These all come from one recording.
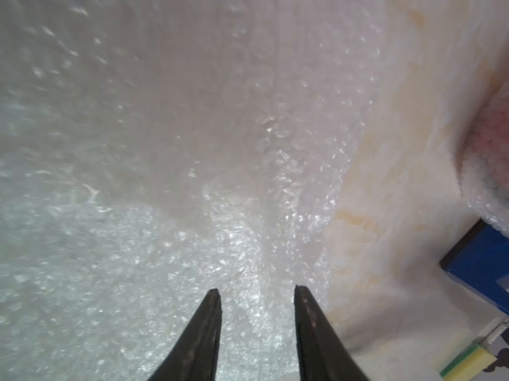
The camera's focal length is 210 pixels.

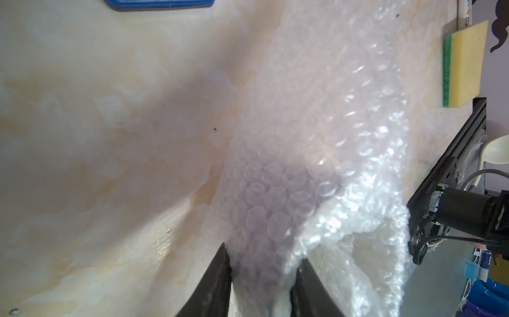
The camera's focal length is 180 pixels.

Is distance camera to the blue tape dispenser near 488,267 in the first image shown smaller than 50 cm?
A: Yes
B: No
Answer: A
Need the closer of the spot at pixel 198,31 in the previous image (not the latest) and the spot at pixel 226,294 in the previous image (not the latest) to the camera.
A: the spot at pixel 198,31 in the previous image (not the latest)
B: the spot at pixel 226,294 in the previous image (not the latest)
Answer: A
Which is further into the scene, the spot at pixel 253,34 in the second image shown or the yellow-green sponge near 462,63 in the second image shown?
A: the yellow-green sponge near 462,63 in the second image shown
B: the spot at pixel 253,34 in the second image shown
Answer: A
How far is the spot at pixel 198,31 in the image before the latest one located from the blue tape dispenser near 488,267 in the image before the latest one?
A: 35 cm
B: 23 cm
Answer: A
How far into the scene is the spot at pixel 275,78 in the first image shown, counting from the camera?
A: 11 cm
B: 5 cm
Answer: A
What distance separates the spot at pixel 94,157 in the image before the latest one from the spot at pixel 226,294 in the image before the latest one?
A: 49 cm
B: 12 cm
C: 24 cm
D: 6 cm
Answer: B
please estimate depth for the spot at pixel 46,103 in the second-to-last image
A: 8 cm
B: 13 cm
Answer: A
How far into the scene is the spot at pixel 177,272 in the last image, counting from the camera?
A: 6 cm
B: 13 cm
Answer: B
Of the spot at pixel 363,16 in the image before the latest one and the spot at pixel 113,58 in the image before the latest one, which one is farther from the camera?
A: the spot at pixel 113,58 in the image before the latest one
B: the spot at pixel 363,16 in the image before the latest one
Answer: B
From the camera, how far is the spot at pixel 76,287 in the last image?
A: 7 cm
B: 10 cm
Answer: B
